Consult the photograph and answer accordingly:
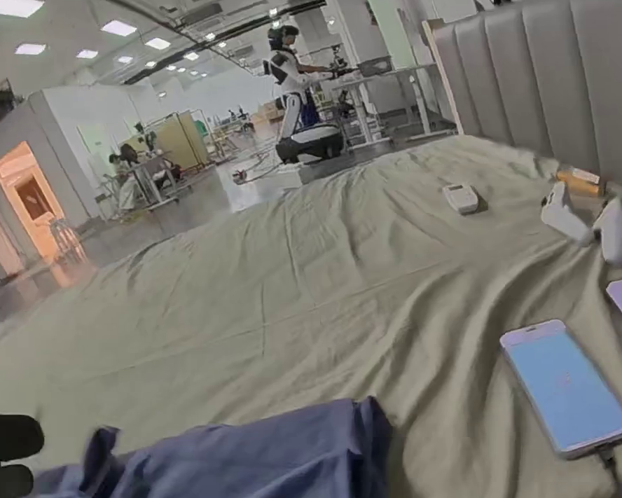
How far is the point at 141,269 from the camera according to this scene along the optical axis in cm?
104.1

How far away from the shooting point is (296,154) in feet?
13.707

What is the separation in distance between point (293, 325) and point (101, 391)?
311mm

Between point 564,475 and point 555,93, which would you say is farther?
point 555,93

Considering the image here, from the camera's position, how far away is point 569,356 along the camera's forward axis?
0.310 m

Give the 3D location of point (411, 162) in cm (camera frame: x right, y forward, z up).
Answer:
(27.7, 108.2, 24.5)

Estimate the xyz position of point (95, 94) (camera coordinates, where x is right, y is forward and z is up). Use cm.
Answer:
(-414.9, 705.8, 337.6)

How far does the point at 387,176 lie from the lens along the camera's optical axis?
39.97 inches

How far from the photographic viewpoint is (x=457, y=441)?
276 millimetres

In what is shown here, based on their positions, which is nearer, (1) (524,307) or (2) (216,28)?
(1) (524,307)

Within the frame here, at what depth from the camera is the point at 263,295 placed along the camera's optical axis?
0.621 meters

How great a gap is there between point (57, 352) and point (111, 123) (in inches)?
308.11

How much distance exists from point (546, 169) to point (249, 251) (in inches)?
25.31

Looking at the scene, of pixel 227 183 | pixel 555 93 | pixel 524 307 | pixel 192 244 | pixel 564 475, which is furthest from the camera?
pixel 227 183

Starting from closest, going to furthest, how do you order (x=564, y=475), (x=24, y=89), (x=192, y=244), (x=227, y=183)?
1. (x=564, y=475)
2. (x=192, y=244)
3. (x=227, y=183)
4. (x=24, y=89)

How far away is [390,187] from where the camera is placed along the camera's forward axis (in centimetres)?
93.0

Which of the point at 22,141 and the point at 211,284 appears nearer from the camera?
the point at 211,284

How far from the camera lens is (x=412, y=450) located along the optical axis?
28.2 cm

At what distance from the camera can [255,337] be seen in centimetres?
51.0

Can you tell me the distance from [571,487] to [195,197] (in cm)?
540.0

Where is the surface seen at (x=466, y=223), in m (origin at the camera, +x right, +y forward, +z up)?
(0.252, 0.626, 0.049)

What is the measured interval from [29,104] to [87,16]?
2.005 meters

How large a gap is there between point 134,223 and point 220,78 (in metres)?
3.560
